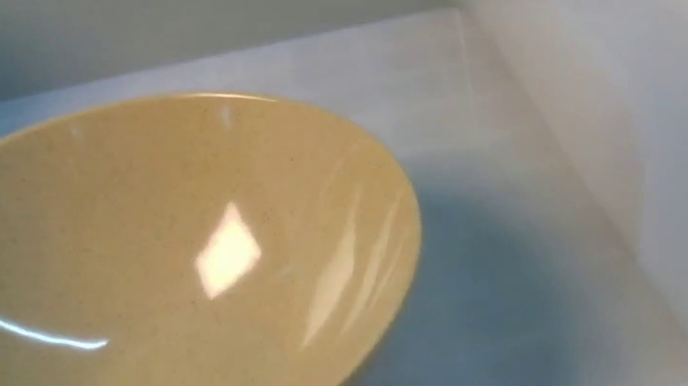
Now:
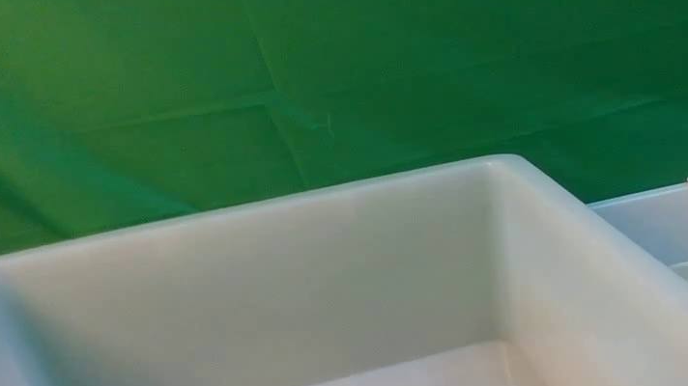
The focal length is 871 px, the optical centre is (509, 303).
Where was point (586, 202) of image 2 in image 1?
out of view
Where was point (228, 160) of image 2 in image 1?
out of view
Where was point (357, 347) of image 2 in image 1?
[295, 9]
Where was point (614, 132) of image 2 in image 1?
out of view
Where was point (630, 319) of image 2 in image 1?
out of view
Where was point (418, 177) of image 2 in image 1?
out of view
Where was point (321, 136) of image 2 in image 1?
out of view
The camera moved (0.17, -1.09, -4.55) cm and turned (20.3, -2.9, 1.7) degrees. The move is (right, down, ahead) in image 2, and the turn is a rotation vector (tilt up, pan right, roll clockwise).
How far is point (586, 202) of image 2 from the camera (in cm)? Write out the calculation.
In image 1: out of view, so can't triangulate
Depth by eye ≈ 71.3 cm
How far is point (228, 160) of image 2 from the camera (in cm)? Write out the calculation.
In image 1: out of view, so can't triangulate
Depth by eye ≈ 63.3 cm
